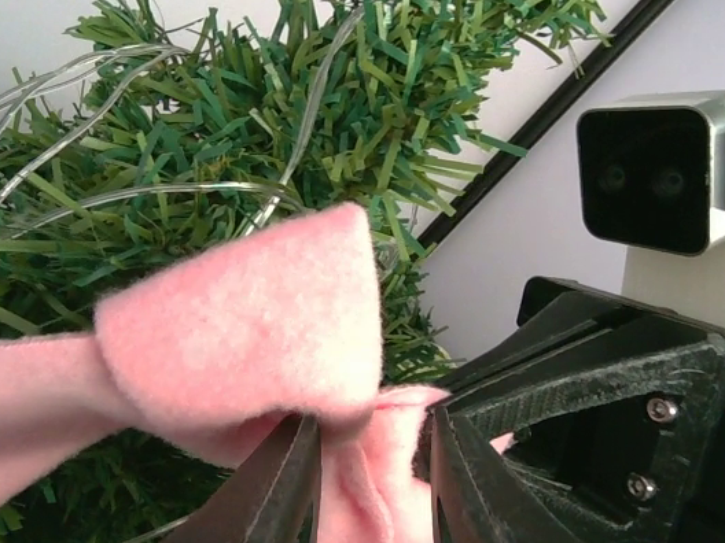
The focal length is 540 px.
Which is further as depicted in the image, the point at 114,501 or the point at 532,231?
the point at 532,231

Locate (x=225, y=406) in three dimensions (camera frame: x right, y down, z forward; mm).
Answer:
(-23, 22, 90)

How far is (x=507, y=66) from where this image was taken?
0.499ft

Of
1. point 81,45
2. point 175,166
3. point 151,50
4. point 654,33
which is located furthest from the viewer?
point 654,33

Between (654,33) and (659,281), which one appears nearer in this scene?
(659,281)

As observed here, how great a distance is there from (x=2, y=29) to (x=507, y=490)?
525 millimetres

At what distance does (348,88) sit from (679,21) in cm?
87.4

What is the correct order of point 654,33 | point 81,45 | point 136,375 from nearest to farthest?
point 136,375 < point 81,45 < point 654,33

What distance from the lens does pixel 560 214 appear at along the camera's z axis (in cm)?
87.1

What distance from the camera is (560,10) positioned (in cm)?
14.1

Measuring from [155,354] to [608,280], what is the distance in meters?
0.833

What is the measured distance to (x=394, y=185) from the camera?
0.132 m

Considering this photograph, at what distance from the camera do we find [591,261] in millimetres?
836

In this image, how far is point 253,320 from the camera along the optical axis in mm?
94

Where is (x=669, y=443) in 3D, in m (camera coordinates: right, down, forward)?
(0.074, 0.042, 0.129)

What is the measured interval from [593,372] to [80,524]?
135 mm

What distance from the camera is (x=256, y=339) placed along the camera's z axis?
0.093 meters

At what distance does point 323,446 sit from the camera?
9.9cm

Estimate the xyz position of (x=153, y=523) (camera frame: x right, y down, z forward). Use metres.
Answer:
(-0.056, 0.068, 0.146)

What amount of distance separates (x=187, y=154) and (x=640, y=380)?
11.9cm

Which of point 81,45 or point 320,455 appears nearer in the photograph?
point 320,455

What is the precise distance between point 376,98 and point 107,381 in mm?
84

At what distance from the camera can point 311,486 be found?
0.290 feet
